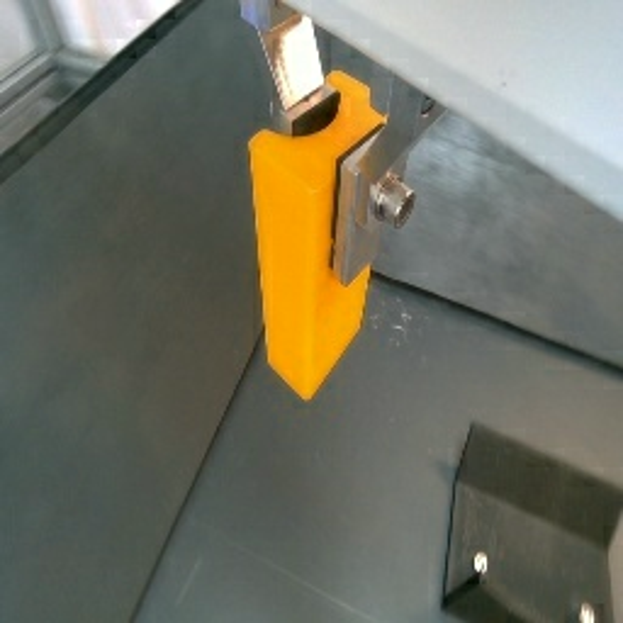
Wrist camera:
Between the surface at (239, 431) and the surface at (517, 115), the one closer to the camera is the surface at (517, 115).
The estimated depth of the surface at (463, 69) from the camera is 6.6 centimetres.
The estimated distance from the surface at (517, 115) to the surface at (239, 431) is 31.6 centimetres.
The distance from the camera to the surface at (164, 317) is 31.5 centimetres.
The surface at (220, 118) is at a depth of 38.4 centimetres.
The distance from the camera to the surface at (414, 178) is 41.3 centimetres.
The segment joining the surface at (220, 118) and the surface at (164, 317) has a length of 16.9 centimetres.
